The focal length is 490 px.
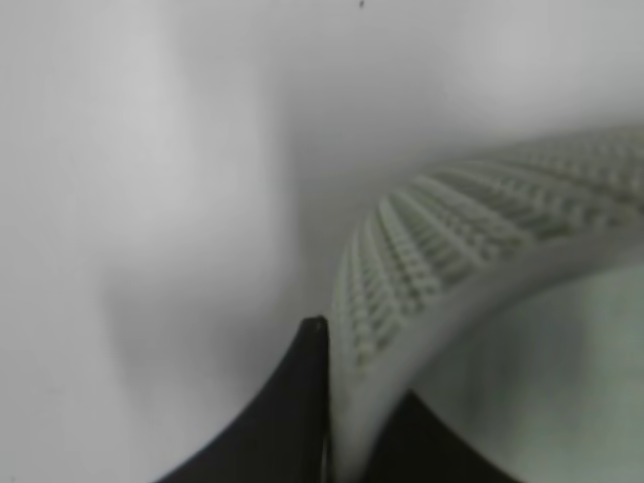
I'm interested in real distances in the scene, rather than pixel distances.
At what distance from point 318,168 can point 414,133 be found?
0.035m

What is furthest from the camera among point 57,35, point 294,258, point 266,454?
point 294,258

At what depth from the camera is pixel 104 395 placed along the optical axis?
0.181 m

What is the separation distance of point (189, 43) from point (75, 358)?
114 millimetres

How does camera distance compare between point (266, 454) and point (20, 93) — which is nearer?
point (266, 454)

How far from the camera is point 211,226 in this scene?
16.9 cm

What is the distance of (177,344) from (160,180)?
60 millimetres

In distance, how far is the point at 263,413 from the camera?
78 millimetres

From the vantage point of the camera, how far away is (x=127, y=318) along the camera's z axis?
0.568 ft

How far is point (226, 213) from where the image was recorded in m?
0.168

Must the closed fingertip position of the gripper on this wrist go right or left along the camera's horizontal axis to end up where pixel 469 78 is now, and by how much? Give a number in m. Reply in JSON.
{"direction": "right", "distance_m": 0.046}

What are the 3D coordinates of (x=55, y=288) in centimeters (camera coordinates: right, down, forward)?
(-8.8, 2.1, 16.6)

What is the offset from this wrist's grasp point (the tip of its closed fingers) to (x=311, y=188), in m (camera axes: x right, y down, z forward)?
(-0.006, -0.044, 0.049)

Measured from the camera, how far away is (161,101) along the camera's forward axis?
154mm

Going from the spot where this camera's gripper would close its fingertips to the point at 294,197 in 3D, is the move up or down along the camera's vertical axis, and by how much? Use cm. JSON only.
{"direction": "up", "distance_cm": 4.1}

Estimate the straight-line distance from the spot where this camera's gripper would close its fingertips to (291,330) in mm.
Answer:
66

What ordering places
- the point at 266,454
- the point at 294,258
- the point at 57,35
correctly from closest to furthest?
the point at 266,454 < the point at 57,35 < the point at 294,258

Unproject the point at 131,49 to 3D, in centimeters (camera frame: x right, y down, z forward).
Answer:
(-5.7, -5.2, 14.8)

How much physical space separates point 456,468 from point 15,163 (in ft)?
0.493

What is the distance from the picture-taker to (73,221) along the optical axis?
0.526 ft

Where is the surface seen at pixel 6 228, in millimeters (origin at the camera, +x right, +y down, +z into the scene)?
(-100, 1, 158)

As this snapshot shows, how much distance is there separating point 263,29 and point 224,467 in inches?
5.03

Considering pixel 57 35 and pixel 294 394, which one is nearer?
pixel 294 394

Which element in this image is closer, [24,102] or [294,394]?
[294,394]

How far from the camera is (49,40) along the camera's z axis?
14.4 centimetres

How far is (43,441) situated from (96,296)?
0.201 feet

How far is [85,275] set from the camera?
166mm
